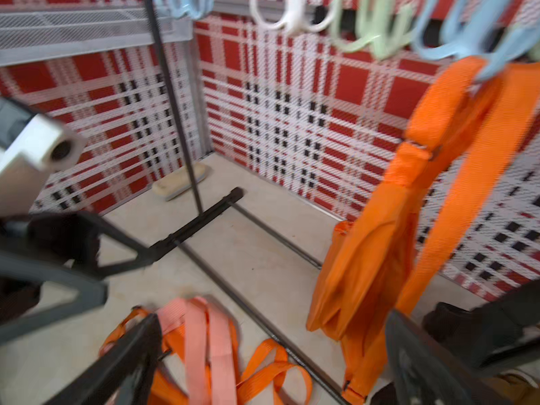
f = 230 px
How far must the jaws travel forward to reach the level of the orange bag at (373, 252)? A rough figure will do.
around 0.13 m
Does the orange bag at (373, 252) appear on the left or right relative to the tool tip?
right
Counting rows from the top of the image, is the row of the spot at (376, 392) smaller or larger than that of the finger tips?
larger
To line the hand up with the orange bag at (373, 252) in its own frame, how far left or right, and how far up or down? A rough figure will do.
right: 0.11 m, down: 0.06 m
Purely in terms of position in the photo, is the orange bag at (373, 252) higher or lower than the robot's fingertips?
higher
